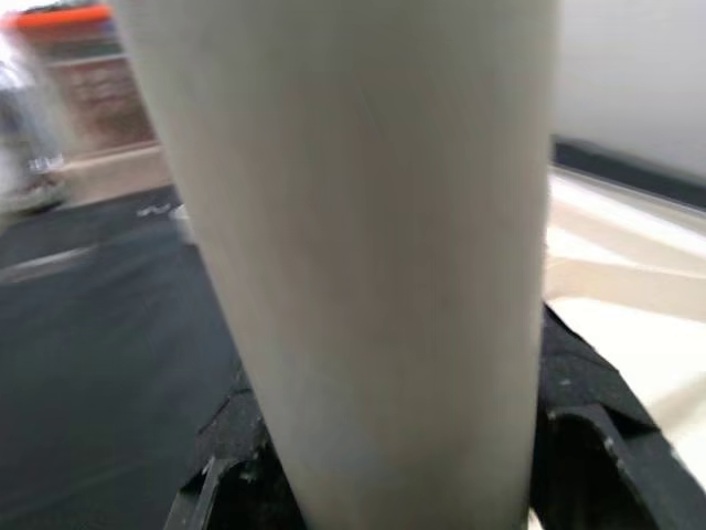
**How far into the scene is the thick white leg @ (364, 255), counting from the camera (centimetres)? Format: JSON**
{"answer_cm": 4.9}

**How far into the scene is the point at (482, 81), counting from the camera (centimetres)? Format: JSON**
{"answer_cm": 4.4}

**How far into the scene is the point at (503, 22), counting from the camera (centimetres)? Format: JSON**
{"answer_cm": 4.3}

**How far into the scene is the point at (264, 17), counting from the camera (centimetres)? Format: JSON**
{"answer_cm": 4.0}

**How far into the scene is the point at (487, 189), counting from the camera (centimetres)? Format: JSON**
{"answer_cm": 4.8}

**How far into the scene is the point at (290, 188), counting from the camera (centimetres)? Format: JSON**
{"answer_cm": 4.7}

